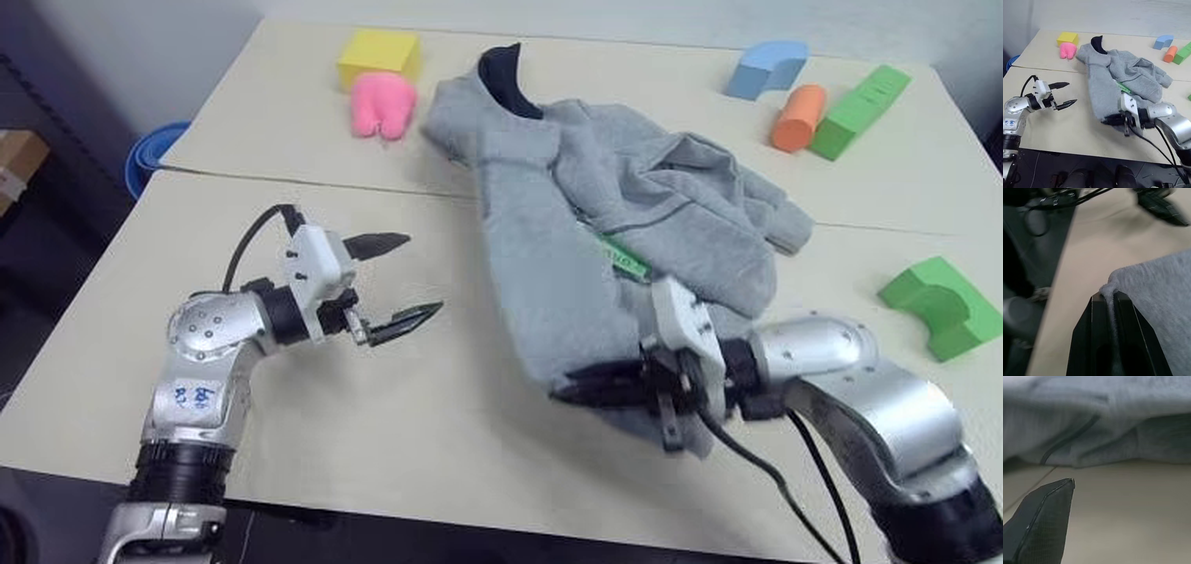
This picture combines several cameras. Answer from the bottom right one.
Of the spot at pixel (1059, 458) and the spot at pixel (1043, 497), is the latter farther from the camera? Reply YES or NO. NO
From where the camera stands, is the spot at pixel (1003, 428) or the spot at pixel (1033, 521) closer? the spot at pixel (1033, 521)
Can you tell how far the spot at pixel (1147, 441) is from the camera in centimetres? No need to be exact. about 22 centimetres
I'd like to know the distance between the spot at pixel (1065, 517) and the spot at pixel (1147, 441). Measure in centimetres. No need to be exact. about 14 centimetres
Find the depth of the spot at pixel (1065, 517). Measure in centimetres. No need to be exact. about 9 centimetres
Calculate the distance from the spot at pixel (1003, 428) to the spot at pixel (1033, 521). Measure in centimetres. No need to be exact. about 18 centimetres
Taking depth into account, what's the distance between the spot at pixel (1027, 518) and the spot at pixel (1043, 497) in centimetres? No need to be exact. about 1 centimetre
